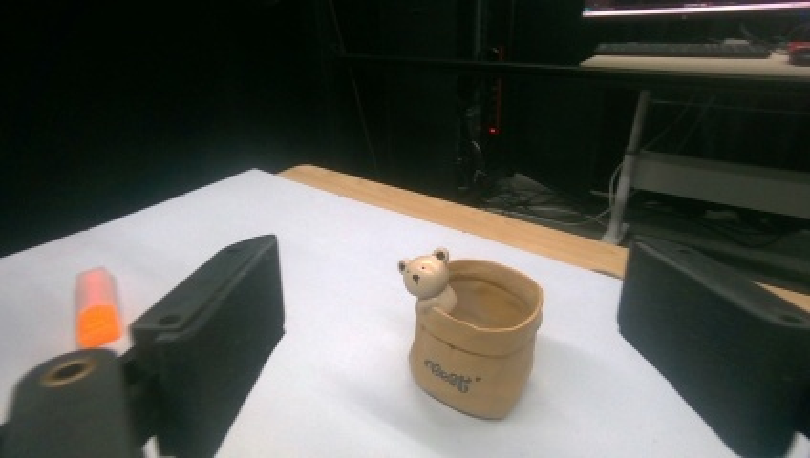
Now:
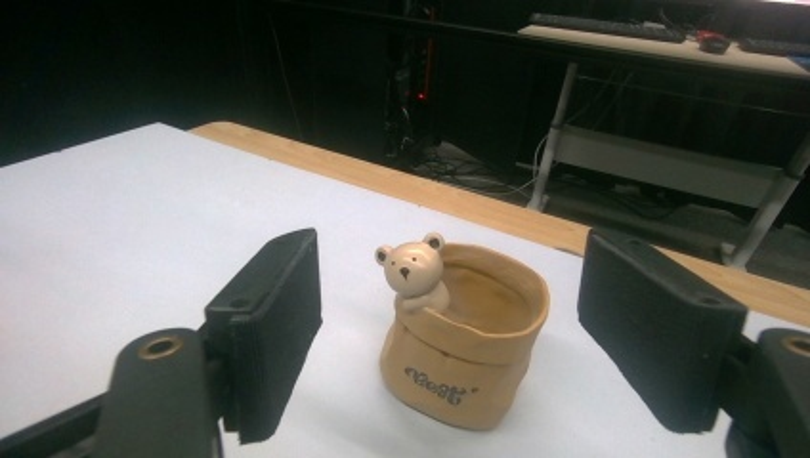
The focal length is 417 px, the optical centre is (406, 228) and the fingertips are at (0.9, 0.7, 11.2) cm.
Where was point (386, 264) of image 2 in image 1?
[404, 272]
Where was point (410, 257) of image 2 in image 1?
[420, 266]
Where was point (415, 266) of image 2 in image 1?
[424, 273]
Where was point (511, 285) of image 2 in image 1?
[518, 294]
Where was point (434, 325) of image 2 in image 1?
[441, 322]
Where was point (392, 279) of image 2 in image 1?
[408, 285]
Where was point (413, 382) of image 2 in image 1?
[431, 373]
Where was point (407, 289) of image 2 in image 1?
[420, 292]
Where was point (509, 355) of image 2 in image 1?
[502, 348]
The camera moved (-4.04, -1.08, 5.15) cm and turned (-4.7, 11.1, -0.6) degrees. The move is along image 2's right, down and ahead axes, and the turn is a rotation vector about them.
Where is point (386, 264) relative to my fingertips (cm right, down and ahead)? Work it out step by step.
Match in image 1: (404, 272)
Lens distortion: small
With the camera's turn undone = (404, 272) rotated by (4.7, -11.1, 0.6) degrees = (322, 238)
Shift in x = 322 - 386 = -64 px
Pixels from centre = 322 - 406 = -84 px
Depth = (focal length · move right - pixels from centre · move ahead) / shift = (417 · (-4.04) - (-84) · 5.15) / (-64) = (-1684.68 - (-432.6)) / (-64) = -1252.08 / (-64) = 19.6 cm
Right of the camera = (x - centre x) · depth / focal length = (386 - 406) · 19.6 / 417 = -0.9 cm
Down from the camera = (y - centre y) · depth / focal length = (264 - 228) · 19.6 / 417 = 1.7 cm
Offset = (right, down, depth) - fingertips = (-0.9, 1.7, 19.6) - (0.9, 0.7, 11.2) = (-1.8, 1.0, 8.4) cm
Between the fingers? no
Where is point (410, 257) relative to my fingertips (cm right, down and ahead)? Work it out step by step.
Match in image 1: (420, 266)
Lens distortion: small
With the camera's turn undone = (420, 266) rotated by (4.7, -11.1, 0.6) degrees = (338, 232)
Shift in x = 338 - 410 = -72 px
Pixels from centre = 338 - 406 = -68 px
Depth = (focal length · move right - pixels from centre · move ahead) / shift = (417 · (-4.04) - (-68) · 5.15) / (-72) = (-1684.68 - (-350.2)) / (-72) = -1334.48 / (-72) = 18.5 cm
Right of the camera = (x - centre x) · depth / focal length = (410 - 406) · 18.5 / 417 = 0.2 cm
Down from the camera = (y - centre y) · depth / focal length = (257 - 228) · 18.5 / 417 = 1.3 cm
Offset = (right, down, depth) - fingertips = (0.2, 1.3, 18.5) - (0.9, 0.7, 11.2) = (-0.7, 0.6, 7.3) cm
Between the fingers? no
